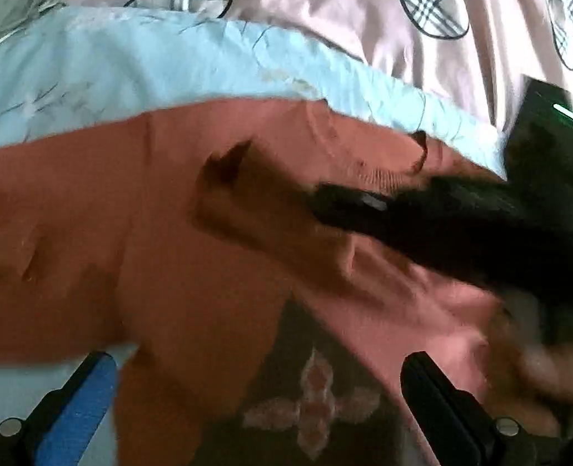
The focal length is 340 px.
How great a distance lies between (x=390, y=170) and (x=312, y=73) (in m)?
0.16

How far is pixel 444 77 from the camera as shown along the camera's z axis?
17.61 inches

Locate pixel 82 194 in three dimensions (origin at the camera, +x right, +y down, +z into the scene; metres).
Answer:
(-0.131, -0.027, 0.194)

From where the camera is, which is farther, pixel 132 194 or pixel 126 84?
pixel 126 84

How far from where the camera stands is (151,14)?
0.35 m

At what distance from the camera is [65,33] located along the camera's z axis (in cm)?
29.3

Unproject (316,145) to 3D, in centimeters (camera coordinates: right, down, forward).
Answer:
(2.8, -8.0, 30.8)

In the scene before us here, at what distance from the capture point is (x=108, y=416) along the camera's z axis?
13.9cm

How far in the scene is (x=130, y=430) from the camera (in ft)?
0.44

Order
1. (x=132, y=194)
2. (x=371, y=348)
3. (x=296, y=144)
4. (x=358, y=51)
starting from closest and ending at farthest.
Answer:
(x=371, y=348) < (x=132, y=194) < (x=296, y=144) < (x=358, y=51)

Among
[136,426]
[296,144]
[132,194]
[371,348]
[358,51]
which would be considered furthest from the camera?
[358,51]

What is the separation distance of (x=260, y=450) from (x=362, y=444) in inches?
2.14

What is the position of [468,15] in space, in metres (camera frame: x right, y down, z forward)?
(0.261, -0.307, 0.364)

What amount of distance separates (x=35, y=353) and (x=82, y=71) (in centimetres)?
27.2

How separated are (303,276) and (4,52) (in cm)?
41.1

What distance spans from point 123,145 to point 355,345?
0.22m

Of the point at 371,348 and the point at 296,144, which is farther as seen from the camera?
the point at 296,144

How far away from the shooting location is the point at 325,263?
0.20 metres

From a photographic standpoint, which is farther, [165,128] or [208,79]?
[208,79]

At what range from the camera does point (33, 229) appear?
0.507 feet

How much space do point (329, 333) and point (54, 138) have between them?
24.7 centimetres

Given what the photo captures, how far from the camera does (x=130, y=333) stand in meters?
0.16

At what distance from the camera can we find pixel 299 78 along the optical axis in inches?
14.79
